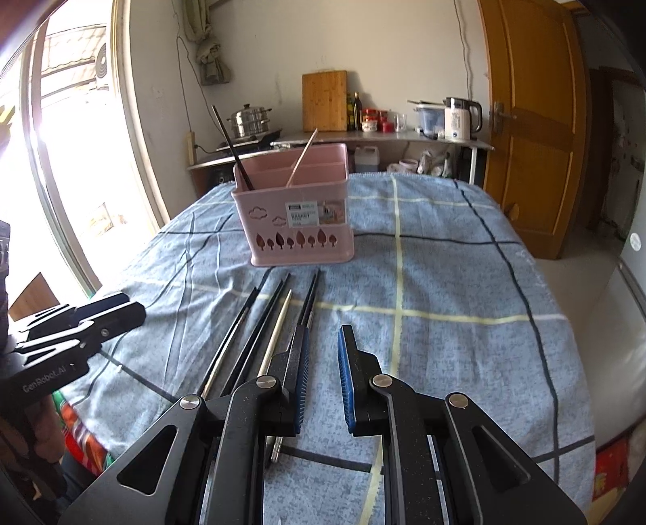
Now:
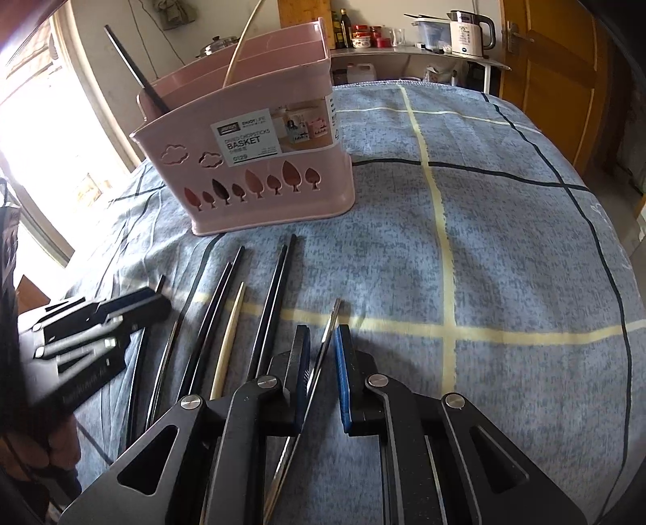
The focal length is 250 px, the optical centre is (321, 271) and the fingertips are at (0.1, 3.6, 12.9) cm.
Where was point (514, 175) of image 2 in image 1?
[456, 240]
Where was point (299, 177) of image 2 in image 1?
[325, 238]
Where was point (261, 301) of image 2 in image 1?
[301, 299]
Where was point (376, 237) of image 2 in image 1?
[364, 272]
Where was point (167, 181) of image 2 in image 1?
[247, 228]
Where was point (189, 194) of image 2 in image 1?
[259, 238]
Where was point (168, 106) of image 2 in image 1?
[251, 181]
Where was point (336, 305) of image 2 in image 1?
[342, 300]
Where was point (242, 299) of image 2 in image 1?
[290, 298]
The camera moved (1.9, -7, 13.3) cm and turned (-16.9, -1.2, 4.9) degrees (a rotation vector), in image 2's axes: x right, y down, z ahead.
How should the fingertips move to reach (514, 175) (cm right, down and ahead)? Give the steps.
Match in image 1: (456, 240)
Lens distortion: too large to triangulate
Estimated depth ≈ 16.9 cm
Right of the camera ≈ 18.2 cm
Down from the camera ≈ -9.0 cm
From the fingertips = (right, down, depth) − fingertips = (18.2, -9.0, 16.9) − (0.1, 3.6, 12.9) = (18.1, -12.6, 4.0) cm
Between the fingers? no
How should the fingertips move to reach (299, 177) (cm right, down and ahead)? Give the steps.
Match in image 1: (325, 238)
Lens distortion: too large to triangulate
Estimated depth ≈ 16.0 cm
Right of the camera ≈ -1.5 cm
Down from the camera ≈ -6.4 cm
From the fingertips = (right, down, depth) − fingertips = (-1.5, -6.4, 16.0) − (0.1, 3.6, 12.9) = (-1.6, -10.0, 3.1) cm
Between the fingers? no
